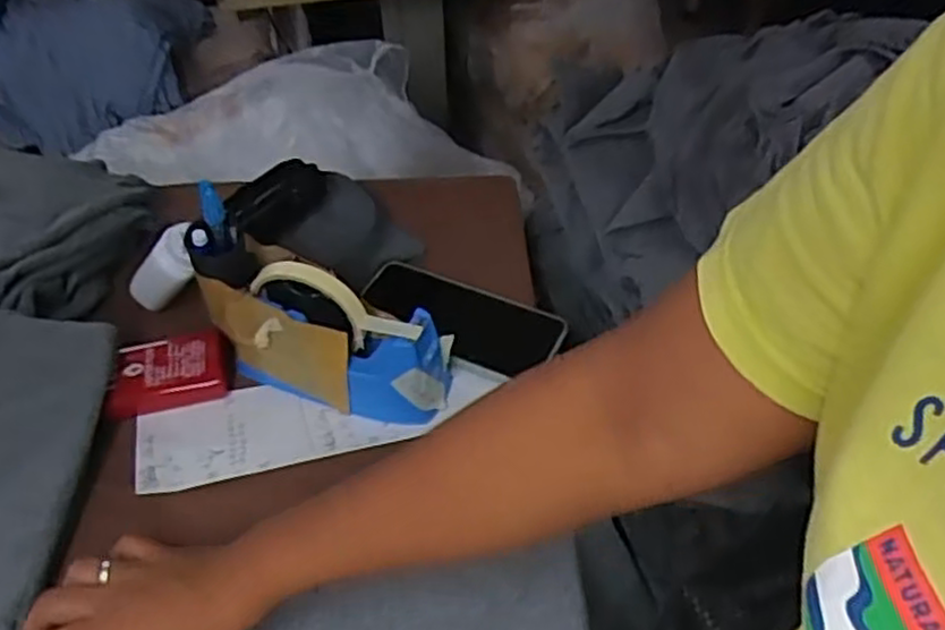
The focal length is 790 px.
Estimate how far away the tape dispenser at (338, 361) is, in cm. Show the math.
Endpoints: (198, 287), (449, 379)
Physical size ≈ 19.3 cm
Apparent size = √((449 − 198)² + (379 − 287)²) = 267 px
Distance from the camera = focal length × physical size ÷ apparent size = 790 × 19.3 ÷ 267 = 57.1 cm
